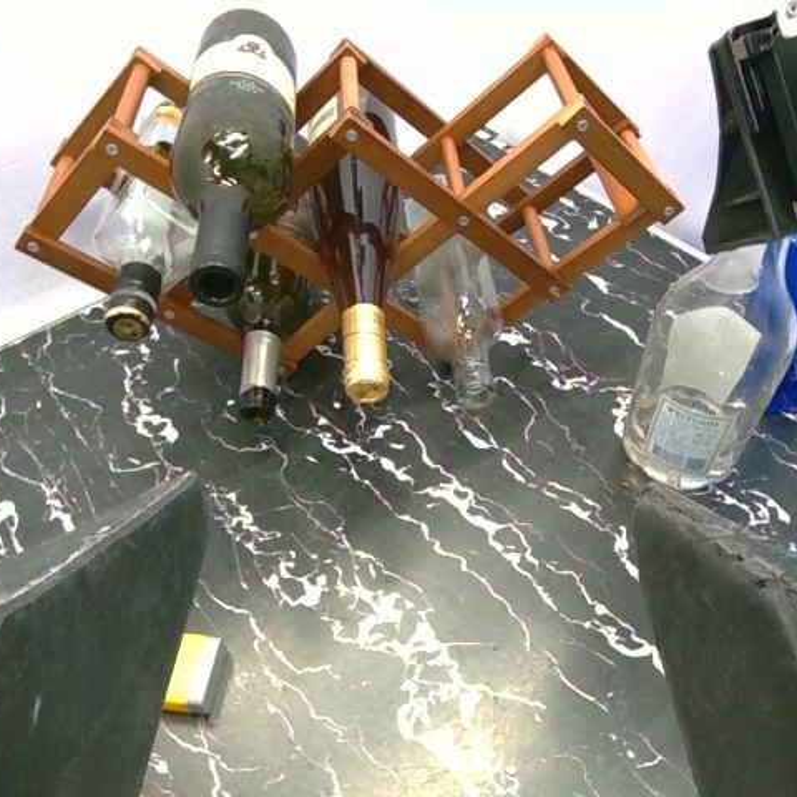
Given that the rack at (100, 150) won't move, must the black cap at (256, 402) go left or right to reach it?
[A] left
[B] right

A

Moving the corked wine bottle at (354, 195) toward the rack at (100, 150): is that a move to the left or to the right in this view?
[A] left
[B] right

A

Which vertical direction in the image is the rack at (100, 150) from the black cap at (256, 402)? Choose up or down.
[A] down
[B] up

B

